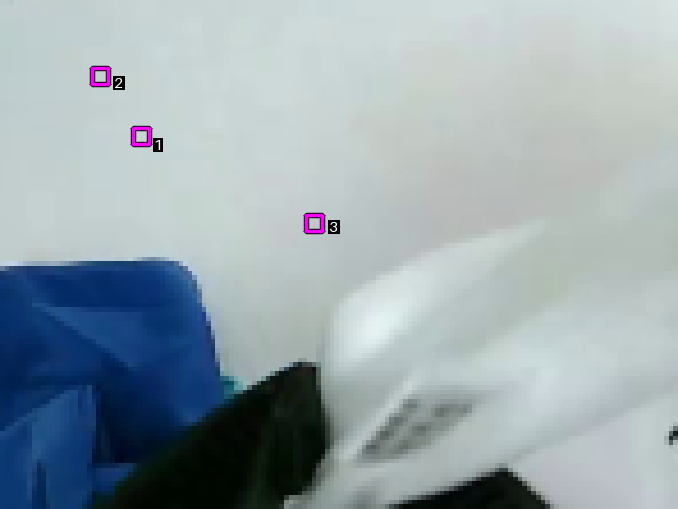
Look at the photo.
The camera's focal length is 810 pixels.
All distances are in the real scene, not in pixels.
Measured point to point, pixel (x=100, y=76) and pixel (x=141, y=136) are 4.6 centimeters apart.
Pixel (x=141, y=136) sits 40.0 centimeters from the camera.
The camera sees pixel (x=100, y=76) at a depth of 42.1 centimeters.
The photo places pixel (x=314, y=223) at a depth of 35.0 centimeters.
